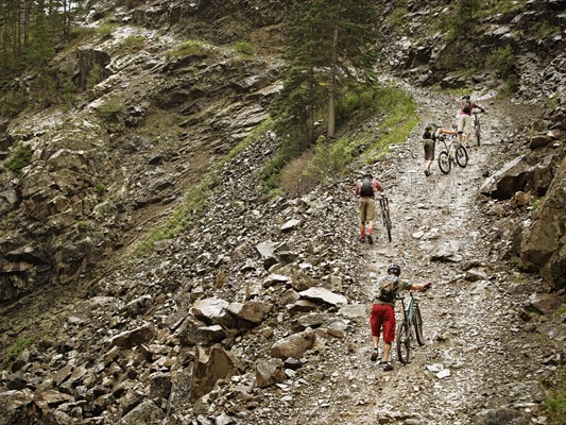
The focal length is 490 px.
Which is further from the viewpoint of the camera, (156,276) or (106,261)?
(106,261)

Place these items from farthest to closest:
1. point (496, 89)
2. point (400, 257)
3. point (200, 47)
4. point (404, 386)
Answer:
1. point (200, 47)
2. point (496, 89)
3. point (400, 257)
4. point (404, 386)

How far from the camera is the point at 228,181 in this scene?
3081 centimetres

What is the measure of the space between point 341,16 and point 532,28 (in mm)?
11938

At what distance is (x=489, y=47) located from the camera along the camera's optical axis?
32.4 m

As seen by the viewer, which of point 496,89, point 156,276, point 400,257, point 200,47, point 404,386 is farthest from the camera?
point 200,47

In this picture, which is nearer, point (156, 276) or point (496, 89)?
point (156, 276)

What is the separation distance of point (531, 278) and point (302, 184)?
13.6 m

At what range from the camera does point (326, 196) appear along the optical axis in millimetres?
19908

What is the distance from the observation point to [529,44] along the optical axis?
1179 inches

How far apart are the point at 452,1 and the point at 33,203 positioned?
34.8 m

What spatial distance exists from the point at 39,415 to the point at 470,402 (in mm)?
15068

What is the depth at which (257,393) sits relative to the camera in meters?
10.3

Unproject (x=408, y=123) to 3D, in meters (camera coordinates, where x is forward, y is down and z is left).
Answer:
(26.74, -4.84, -6.84)

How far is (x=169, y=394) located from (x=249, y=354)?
2824mm

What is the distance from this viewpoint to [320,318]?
12071 millimetres

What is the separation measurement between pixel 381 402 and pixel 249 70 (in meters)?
37.0

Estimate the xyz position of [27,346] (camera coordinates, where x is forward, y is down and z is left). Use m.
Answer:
(26.10, 7.16, 13.64)

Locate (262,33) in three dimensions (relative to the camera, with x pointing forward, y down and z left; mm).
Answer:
(48965, -17898, 2016)

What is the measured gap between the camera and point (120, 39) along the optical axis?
4967 cm

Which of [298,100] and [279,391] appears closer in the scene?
[279,391]

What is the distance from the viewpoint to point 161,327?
1762cm

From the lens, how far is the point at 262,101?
1534 inches
